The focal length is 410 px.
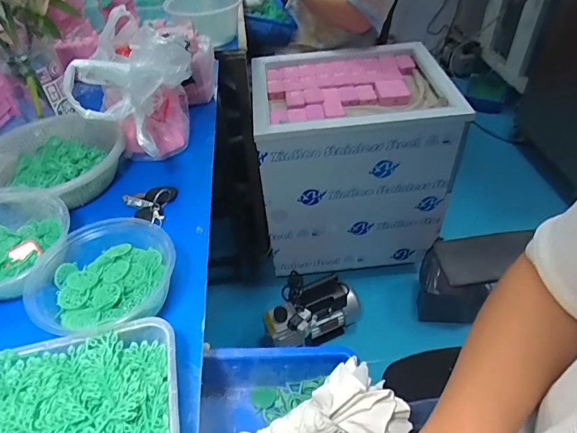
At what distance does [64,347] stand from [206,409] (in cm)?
19.5

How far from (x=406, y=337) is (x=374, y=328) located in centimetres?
9.3

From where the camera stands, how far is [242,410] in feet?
1.612

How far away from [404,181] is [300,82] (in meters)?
0.396

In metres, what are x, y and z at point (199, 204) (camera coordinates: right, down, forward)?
(-0.117, -0.016, 0.542)

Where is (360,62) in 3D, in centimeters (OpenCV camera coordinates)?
(20.6, -43.9, 117.2)

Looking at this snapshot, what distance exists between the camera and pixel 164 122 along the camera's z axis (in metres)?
0.590

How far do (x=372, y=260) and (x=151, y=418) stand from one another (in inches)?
41.29

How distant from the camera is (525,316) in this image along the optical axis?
1.085 ft

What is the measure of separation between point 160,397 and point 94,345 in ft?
0.261

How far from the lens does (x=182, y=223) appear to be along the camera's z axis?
0.513m

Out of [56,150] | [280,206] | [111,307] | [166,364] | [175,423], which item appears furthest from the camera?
[280,206]

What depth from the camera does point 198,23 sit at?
896 millimetres

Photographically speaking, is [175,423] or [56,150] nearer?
[175,423]

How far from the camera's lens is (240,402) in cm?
49.8

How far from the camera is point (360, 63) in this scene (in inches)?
45.80

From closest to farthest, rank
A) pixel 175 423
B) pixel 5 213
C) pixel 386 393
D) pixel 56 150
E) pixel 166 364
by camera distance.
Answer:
pixel 175 423
pixel 166 364
pixel 386 393
pixel 5 213
pixel 56 150

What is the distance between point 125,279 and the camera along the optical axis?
40.7cm

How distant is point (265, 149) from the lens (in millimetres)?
959

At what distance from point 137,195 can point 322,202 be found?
2.052 feet

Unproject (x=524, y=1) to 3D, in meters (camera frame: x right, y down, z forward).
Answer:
(0.846, -0.771, 1.473)

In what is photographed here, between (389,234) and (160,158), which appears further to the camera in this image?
(389,234)

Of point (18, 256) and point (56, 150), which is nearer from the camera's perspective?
point (18, 256)
